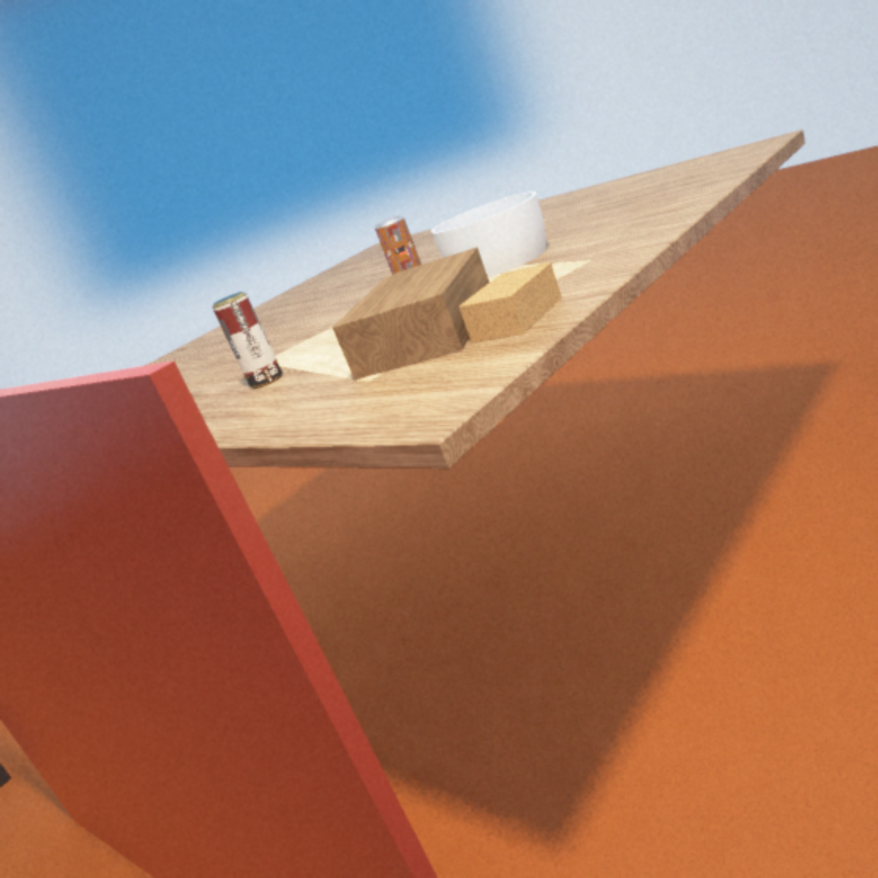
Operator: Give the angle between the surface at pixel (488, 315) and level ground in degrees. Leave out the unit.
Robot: 90
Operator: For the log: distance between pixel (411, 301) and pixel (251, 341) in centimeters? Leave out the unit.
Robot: 30
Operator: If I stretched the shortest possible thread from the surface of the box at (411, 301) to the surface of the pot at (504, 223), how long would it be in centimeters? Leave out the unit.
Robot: 12
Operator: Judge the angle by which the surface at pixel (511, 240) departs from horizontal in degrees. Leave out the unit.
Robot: 84
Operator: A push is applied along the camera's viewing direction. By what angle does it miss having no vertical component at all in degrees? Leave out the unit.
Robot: 21
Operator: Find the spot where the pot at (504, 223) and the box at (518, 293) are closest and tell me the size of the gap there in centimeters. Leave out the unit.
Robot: 23
